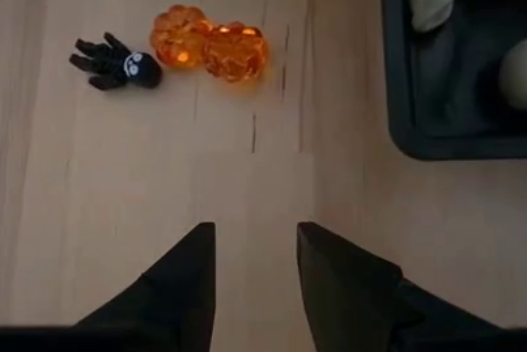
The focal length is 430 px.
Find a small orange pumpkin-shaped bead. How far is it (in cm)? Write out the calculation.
Location: (182, 25)
Edges: (170, 65), (189, 6)
Size in pixels = √((189 − 170)² + (65 − 6)²) = 62 px
Physical size ≈ 2.3 cm
Depth = focal length × physical size ÷ size in pixels = 430 × 2.3 ÷ 62 = 16.0 cm
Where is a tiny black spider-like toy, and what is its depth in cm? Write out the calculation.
Location: (122, 67)
Edges: (76, 45), (154, 88)
Size in pixels = √((154 − 76)² + (88 − 45)²) = 89 px
Physical size ≈ 3.5 cm
Depth = focal length × physical size ÷ size in pixels = 430 × 3.5 ÷ 89 = 16.9 cm
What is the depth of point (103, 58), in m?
0.158
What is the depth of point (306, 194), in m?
0.144
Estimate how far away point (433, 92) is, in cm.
13.9
